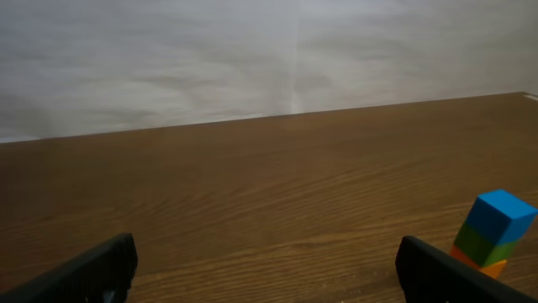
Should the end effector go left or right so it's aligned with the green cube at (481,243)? right
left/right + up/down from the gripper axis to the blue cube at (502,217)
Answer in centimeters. right by 18.0 cm, down by 6.2 cm
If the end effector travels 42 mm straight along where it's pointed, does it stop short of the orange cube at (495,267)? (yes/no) yes
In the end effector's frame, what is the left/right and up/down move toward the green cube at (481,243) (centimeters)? right by 17.7 cm, down by 9.2 cm
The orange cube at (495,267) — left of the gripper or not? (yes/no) no
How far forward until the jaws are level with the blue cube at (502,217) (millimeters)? 97 mm
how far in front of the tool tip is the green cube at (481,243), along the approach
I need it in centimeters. 10.1 cm
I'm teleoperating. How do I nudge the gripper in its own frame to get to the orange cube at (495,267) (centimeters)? right by 19.7 cm, down by 11.8 cm, forward by 9.9 cm
